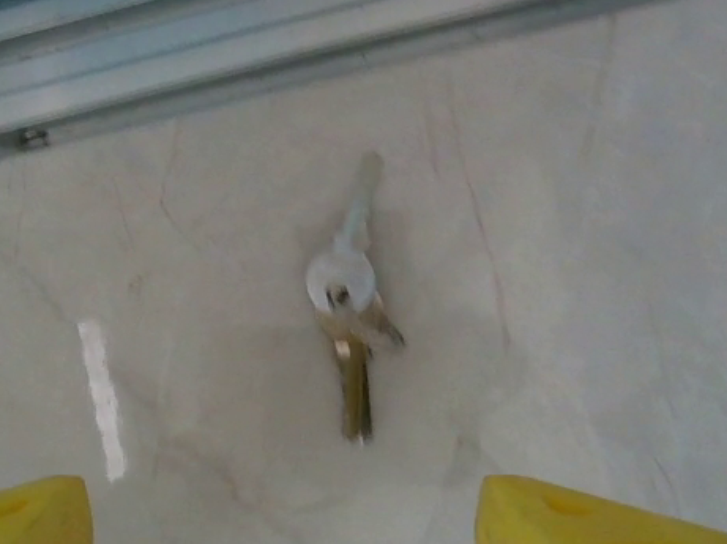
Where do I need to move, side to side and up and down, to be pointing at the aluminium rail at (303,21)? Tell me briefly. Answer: Move 6 mm right and 61 mm up.
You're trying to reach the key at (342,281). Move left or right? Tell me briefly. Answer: Right, judging by the image.
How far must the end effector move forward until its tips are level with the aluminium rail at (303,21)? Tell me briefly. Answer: Looks like 106 mm.
